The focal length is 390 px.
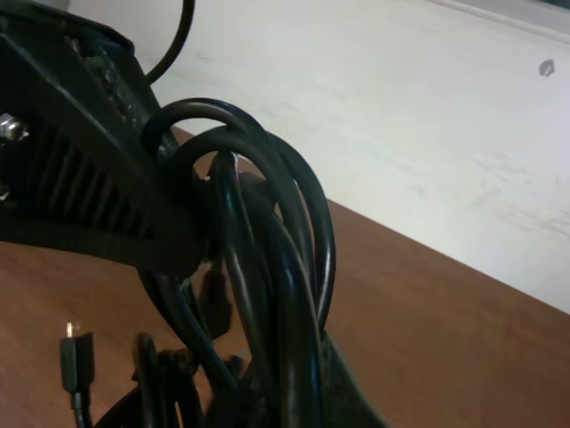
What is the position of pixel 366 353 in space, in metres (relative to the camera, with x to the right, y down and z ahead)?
(0.107, 0.182, 0.497)

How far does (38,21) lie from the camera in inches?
4.38

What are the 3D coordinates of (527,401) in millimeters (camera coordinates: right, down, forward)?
(315, 242, 479)

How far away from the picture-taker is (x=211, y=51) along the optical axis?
2.284 feet

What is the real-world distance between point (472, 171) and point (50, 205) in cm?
57.8

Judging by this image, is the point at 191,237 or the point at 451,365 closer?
the point at 191,237

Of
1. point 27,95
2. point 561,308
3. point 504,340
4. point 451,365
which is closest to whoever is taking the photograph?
point 27,95

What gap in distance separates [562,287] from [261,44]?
62.5 cm

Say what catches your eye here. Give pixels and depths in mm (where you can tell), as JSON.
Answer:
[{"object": "small plug", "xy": [74, 357]}, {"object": "cables", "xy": [272, 256]}, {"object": "pale wall", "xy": [463, 155], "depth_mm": 563}]

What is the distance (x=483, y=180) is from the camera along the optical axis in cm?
56.6

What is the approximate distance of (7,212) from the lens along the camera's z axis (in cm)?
11.7

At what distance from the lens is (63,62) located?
10.9 centimetres

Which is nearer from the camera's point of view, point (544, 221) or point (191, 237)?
point (191, 237)

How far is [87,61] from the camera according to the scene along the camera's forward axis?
0.392ft

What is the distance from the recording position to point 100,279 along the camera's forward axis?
1.706 ft

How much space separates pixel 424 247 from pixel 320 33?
397mm

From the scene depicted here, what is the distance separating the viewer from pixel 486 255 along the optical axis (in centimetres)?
62.7

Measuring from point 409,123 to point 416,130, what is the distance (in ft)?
0.051
